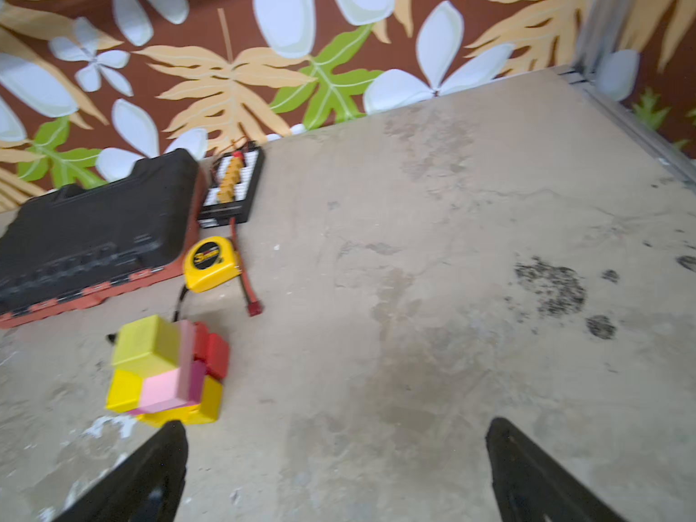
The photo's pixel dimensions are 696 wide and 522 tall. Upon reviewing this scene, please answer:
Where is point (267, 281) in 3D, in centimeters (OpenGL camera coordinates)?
(-8.9, -2.1, -33.3)

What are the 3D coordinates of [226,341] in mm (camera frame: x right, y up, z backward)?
(-121, -75, -298)

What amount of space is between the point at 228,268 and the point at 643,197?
0.417 m

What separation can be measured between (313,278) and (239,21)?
356mm

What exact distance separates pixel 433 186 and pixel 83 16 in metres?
0.506

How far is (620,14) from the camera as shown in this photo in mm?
429

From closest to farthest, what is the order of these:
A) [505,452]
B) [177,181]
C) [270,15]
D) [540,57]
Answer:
[505,452]
[177,181]
[270,15]
[540,57]

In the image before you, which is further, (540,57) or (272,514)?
(540,57)

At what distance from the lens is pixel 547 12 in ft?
1.464

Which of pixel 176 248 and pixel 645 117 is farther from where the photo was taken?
pixel 645 117

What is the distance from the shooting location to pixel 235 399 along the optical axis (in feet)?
0.862

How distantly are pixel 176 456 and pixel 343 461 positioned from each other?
0.166 metres

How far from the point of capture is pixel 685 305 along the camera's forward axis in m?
0.243

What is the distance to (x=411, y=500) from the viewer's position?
203 millimetres

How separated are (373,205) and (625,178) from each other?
0.839 feet

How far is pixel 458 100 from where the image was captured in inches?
18.33

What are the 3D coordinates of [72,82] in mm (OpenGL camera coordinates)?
(-421, 255, -448)

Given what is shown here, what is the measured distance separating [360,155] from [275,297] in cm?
22.9

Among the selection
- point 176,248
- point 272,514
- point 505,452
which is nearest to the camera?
point 505,452

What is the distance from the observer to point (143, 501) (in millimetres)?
73

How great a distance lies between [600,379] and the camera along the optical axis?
0.737 ft

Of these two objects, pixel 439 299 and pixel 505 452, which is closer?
pixel 505 452

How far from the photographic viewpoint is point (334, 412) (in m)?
0.243
